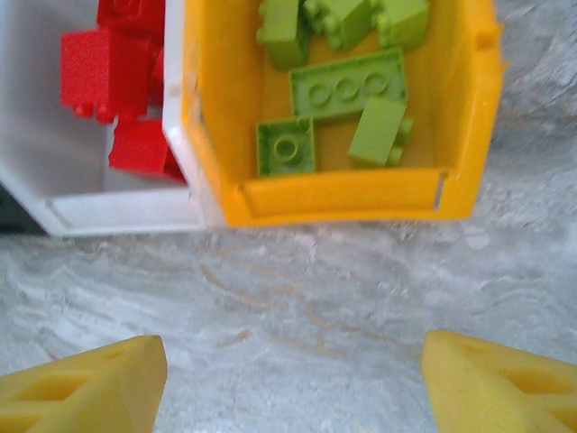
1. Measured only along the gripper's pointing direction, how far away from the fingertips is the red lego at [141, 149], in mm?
The approach depth from the fingertips to the red lego at [141, 149] is about 134 millimetres.
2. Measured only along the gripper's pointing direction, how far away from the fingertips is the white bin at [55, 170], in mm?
The approach depth from the fingertips to the white bin at [55, 170] is about 131 millimetres.
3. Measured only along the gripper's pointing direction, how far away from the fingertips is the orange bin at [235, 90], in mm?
The approach depth from the fingertips to the orange bin at [235, 90] is about 118 millimetres.
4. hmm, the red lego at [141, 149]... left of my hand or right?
With the gripper as reference, the red lego at [141, 149] sits to the left.
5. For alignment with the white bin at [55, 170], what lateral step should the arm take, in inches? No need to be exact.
The left-right offset of the white bin at [55, 170] with respect to the end effector is 6 inches left.
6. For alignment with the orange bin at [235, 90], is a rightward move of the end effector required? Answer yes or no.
No
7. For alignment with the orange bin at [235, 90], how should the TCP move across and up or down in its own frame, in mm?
The sideways and vertical offset from the gripper's axis to the orange bin at [235, 90] is 28 millimetres left and 54 millimetres up.
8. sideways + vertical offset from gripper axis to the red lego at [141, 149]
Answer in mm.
To line the gripper up with the red lego at [141, 149] in its own frame, it should move 88 millimetres left and 20 millimetres up.
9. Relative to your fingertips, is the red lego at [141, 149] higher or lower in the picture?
The red lego at [141, 149] is higher in the picture.
